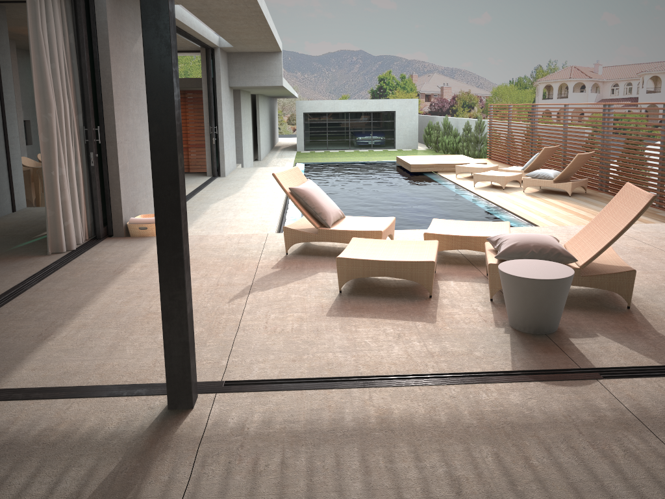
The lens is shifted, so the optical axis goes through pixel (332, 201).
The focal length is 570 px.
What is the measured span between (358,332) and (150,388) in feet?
4.49

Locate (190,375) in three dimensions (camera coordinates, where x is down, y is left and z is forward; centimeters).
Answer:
(84, 69, 278)

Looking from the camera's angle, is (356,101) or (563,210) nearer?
(563,210)

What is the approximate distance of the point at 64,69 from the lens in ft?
19.9

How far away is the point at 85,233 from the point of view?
6.48 m

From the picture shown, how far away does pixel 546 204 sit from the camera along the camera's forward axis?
33.0 feet

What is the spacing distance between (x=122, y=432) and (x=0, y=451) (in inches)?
19.6

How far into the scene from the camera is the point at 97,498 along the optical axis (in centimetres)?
218

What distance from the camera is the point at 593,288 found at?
163 inches

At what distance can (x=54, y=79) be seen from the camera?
5.87m

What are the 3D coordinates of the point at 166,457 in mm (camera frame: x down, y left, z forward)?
(1081, 702, 2427)

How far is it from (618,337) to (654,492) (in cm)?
160

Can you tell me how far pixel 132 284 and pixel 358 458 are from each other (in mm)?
3095

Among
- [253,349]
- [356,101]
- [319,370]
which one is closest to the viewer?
[319,370]

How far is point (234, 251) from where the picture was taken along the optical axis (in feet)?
19.6

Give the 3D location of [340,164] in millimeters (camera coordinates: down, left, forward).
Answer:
(-1123, -249, 17618)

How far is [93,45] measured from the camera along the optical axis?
6363 mm

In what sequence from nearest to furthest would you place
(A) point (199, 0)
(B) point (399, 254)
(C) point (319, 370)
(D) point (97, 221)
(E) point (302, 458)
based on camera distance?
1. (E) point (302, 458)
2. (C) point (319, 370)
3. (B) point (399, 254)
4. (D) point (97, 221)
5. (A) point (199, 0)

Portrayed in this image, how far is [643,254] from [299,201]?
3404 millimetres

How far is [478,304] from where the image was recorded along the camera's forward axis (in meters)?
4.26

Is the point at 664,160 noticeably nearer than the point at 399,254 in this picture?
No

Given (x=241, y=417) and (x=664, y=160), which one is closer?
(x=241, y=417)

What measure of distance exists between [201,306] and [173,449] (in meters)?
1.89
